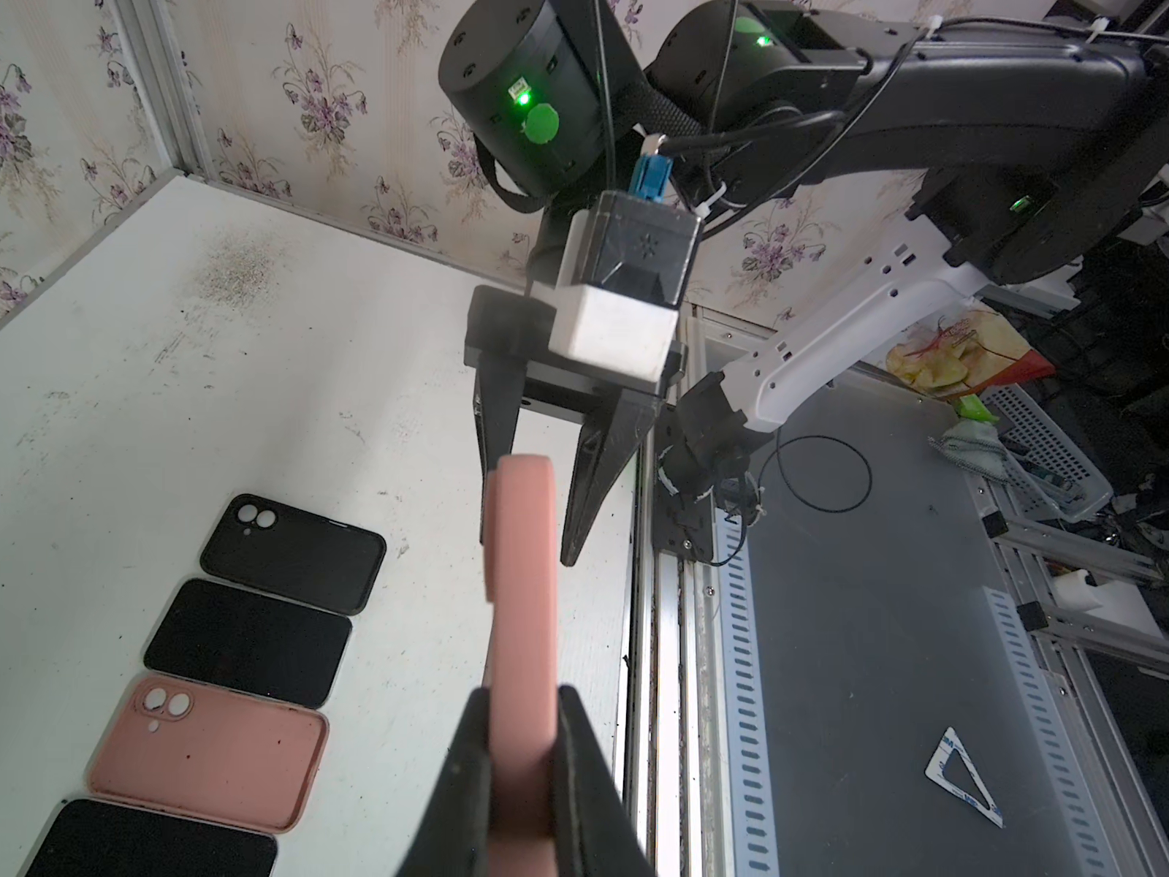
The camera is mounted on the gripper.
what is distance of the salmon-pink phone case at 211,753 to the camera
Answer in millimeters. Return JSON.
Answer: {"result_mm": 373}
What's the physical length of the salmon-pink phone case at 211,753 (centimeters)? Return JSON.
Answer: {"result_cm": 15.3}
